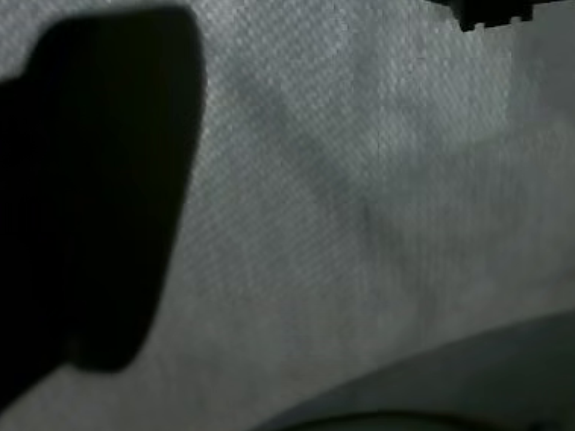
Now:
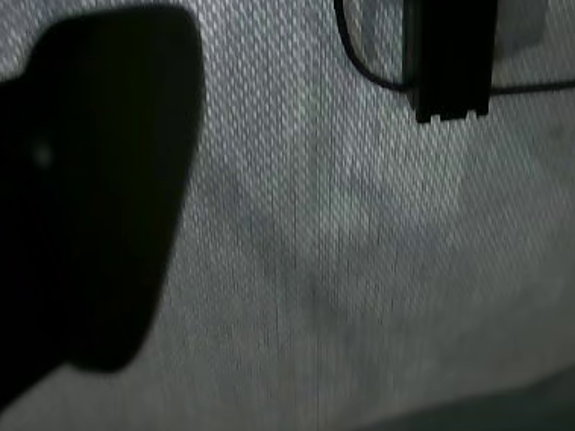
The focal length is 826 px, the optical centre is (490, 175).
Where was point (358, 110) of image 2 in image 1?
[400, 24]
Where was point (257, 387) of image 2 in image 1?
[316, 315]
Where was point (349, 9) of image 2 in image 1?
out of view
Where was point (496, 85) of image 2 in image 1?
out of view
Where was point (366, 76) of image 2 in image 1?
out of view
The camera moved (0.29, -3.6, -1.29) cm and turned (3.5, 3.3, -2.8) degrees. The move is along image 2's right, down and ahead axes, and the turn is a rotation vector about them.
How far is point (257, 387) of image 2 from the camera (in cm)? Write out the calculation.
Match in image 1: (316, 315)
Lens distortion: small
Without the rotation = (316, 315) rotated by (-3.5, -3.3, 2.8) degrees = (255, 360)
Shift in y = 360 - 387 = -27 px
Pixels from centre = 360 - 175 = 185 px
Depth = (focal length * move down - pixels from centre * move ahead) / shift = (826 * (-3.6) - 185 * (-1.29)) / (-27) = (-2973.6 - (-238.65)) / (-27) = -2734.95 / (-27) = 101.3 cm
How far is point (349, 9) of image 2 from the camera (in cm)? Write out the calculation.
Match in image 1: out of view, so can't triangulate
Depth by eye: about 71.4 cm
